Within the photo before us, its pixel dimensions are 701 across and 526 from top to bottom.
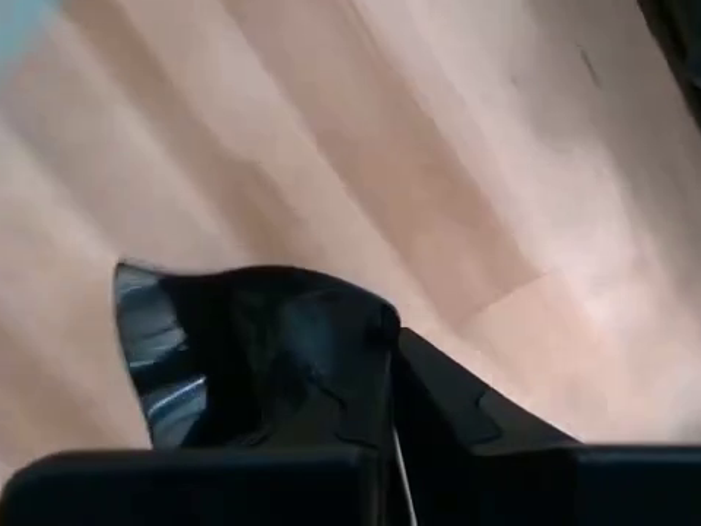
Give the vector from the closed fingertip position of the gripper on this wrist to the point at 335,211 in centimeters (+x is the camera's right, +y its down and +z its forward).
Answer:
(-1.5, -3.6, 4.9)

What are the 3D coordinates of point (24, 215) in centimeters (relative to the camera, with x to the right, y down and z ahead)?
(-11.7, -1.7, 16.9)

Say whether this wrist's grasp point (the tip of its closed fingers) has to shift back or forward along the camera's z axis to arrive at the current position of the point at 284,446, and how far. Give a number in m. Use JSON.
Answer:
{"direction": "back", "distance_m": 0.052}

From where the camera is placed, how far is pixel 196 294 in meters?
0.171

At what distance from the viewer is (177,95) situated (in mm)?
149

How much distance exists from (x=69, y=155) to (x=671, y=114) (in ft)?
0.629

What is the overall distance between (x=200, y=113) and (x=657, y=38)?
0.448 ft

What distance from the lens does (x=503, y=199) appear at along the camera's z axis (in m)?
0.152

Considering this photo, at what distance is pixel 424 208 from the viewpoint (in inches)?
6.12

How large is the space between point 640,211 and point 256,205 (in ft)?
0.408

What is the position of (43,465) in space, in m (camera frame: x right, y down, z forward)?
(-0.023, 0.015, 0.035)

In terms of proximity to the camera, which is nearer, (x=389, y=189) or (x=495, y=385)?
(x=389, y=189)

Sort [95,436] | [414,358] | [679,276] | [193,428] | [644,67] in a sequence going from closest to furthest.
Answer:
1. [414,358]
2. [644,67]
3. [679,276]
4. [193,428]
5. [95,436]

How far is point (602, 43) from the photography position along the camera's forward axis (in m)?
0.134

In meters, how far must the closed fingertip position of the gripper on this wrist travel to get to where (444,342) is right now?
0.068

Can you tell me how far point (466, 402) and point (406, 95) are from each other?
10.3cm

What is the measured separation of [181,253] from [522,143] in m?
0.120

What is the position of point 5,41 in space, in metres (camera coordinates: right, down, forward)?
(-0.109, -0.070, 0.149)

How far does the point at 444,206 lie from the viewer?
155 millimetres

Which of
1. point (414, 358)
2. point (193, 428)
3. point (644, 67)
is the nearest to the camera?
point (414, 358)

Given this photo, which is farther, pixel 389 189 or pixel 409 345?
pixel 389 189

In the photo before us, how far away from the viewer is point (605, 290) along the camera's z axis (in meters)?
0.160

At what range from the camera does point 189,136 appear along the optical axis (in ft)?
0.504

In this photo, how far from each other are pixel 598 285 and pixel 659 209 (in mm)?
30

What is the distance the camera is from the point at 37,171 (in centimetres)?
16.3

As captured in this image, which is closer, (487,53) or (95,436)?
(487,53)

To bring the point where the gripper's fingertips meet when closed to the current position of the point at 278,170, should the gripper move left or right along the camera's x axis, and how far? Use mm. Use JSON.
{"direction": "left", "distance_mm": 34}
